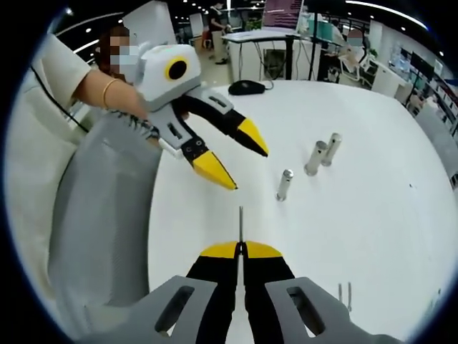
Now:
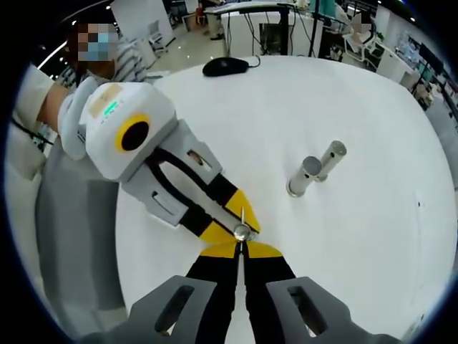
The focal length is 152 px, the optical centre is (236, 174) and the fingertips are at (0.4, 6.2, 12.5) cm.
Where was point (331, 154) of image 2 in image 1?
[333, 140]
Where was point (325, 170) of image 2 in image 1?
[331, 155]
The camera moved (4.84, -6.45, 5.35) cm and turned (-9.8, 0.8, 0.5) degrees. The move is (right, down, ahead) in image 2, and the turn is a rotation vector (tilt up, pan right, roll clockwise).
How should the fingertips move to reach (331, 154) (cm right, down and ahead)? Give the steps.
In image 1: (333, 140)
Lens distortion: too large to triangulate
Estimated depth ≈ 13.3 cm
Right of the camera ≈ 9.8 cm
Down from the camera ≈ -2.1 cm
From the fingertips = (right, down, depth) − fingertips = (9.8, -2.1, 13.3) − (0.4, 6.2, 12.5) = (9.4, -8.3, 0.8) cm
Between the fingers? no
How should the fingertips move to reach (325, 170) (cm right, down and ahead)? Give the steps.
In image 1: (331, 155)
Lens distortion: too large to triangulate
Estimated depth ≈ 15.9 cm
Right of the camera ≈ 10.7 cm
Down from the camera ≈ -0.5 cm
From the fingertips = (right, down, depth) − fingertips = (10.7, -0.5, 15.9) − (0.4, 6.2, 12.5) = (10.3, -6.7, 3.4) cm
Between the fingers? no
